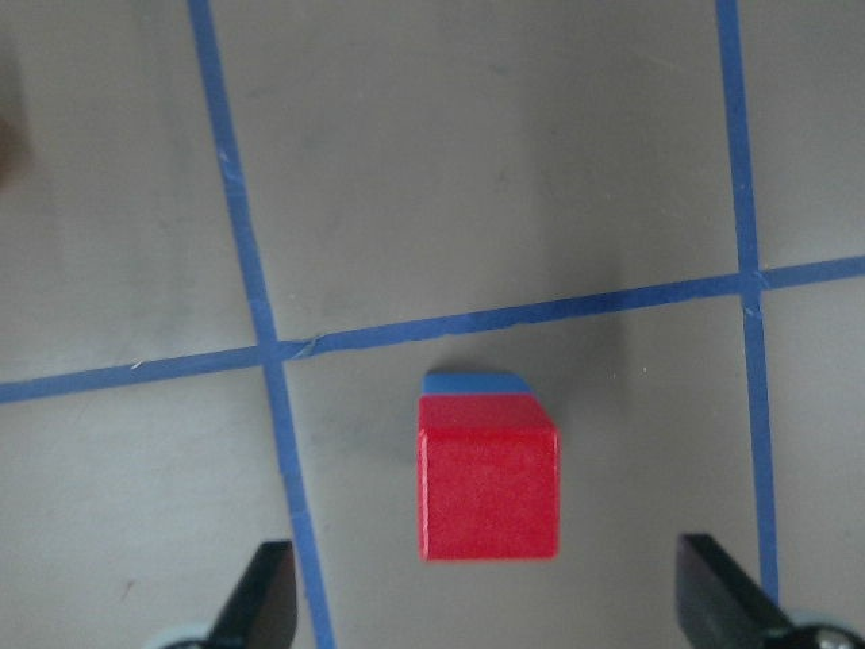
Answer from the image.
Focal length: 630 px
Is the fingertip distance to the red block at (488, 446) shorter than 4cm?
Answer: No.
